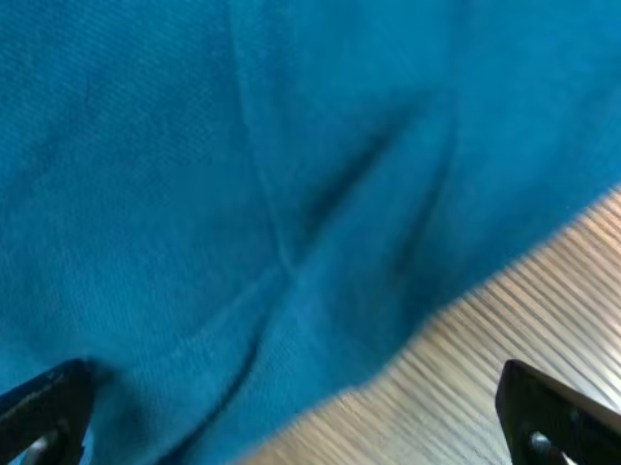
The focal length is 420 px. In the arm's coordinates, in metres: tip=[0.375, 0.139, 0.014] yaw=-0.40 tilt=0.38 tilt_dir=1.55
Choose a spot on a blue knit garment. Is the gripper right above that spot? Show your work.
Blue knit garment: pixel (210, 182)
Where the gripper would land: (306, 348)
Error right in the picture ≈ -0.026 m
Error up in the picture ≈ 0.046 m
Picture right, in the arm's axes = (cos(yaw), sin(yaw)) = (cos(-0.40), sin(-0.40)) = (0.921, -0.389)
Picture up, in the arm's axes = (-sin(yaw), cos(yaw)) = (0.389, 0.921)
Move = error right × picture right + error up × picture up = -0.026 × (0.921, -0.389) + 0.046 × (0.389, 0.921) = (-0.006, 0.052) m
Goal = tip + move = (0.375, 0.139) + (-0.006, 0.052) = (0.369, 0.191) m
Length of the move = √((-0.006)² + 0.052²) = 0.052 m
Lined up (within 0.02 m)? 0.052 ≥ 0.02, so no
